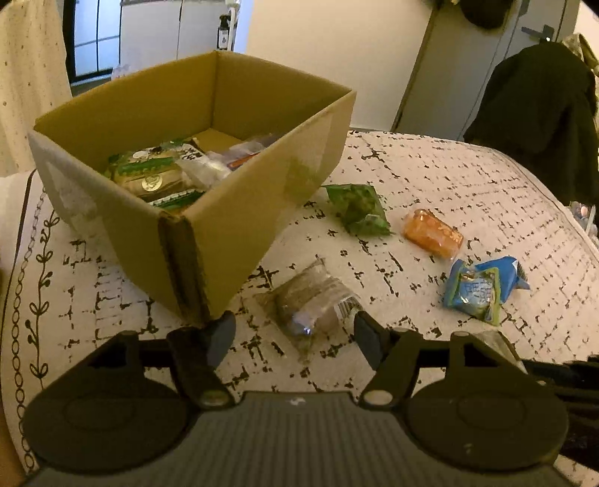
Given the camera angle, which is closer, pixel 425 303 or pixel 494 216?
pixel 425 303

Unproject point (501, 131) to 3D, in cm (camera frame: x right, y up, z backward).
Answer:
(47.7, 27.7, -48.0)

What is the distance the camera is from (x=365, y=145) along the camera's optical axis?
0.323 m

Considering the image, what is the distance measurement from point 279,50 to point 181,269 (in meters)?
1.218

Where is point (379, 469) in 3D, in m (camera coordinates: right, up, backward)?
(0.015, -0.040, -0.037)

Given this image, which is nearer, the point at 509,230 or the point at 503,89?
the point at 509,230

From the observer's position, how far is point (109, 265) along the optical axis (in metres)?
0.161

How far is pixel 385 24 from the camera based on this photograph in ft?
3.146

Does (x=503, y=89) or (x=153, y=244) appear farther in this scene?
(x=503, y=89)

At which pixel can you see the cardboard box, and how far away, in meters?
(239, 224), 0.110 meters

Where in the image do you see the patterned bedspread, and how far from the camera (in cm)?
(468, 187), 32.4 cm

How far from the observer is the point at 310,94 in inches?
8.34

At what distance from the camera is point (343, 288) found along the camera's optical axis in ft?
0.506

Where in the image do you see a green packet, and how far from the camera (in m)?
[356, 208], 0.202 m

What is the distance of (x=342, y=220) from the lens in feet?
0.703

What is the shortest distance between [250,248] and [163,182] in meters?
0.070

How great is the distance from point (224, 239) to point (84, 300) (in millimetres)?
122

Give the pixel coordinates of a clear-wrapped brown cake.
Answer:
(312,301)

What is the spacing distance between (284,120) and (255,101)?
0.036m

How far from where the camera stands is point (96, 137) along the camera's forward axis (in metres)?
0.153

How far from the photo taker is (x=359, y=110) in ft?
4.338
